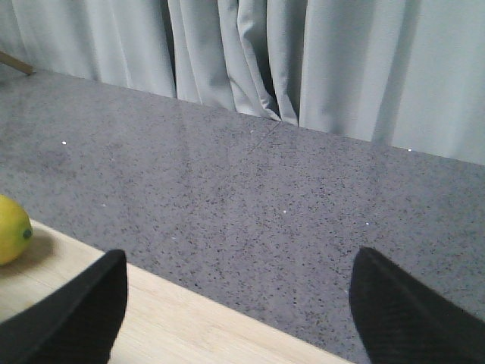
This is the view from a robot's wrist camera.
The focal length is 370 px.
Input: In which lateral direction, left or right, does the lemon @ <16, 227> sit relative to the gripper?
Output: left
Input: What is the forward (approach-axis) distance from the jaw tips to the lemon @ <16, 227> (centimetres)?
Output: 16.9 centimetres
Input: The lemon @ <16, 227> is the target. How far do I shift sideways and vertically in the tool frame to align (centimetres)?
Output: 18.1 centimetres to the left, 7.4 centimetres down
